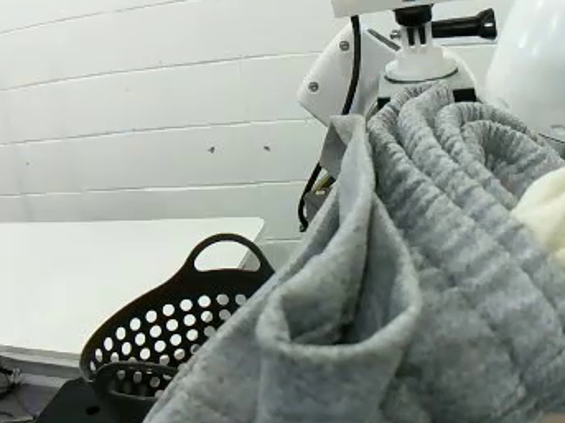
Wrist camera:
The depth of the surface at (275, 96) is 169 centimeters.
The depth of the surface at (20, 328) is 102 centimeters.
The depth of the surface at (254, 206) is 180 centimeters.
The depth of the surface at (277, 76) is 168 centimeters.
The depth of the surface at (231, 33) is 166 centimeters.
